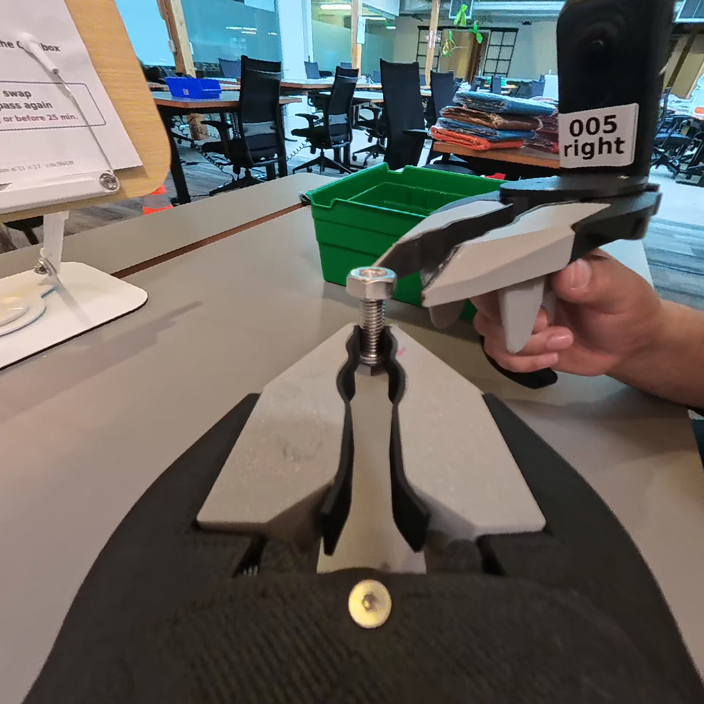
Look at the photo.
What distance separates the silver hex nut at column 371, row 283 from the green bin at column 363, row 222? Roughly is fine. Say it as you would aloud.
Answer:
twenty-six centimetres
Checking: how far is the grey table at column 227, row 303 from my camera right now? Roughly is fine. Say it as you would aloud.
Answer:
thirty-nine centimetres
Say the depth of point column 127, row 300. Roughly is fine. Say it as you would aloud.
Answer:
thirty-nine centimetres
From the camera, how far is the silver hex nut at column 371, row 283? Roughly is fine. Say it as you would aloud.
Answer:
twelve centimetres
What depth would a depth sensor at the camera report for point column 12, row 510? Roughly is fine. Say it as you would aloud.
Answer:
twenty-one centimetres
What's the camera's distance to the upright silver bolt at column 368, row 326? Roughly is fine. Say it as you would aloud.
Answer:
thirteen centimetres
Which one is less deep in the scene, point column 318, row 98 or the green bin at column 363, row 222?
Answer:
the green bin at column 363, row 222
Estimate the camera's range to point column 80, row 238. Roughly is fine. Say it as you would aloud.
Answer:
fifty-two centimetres
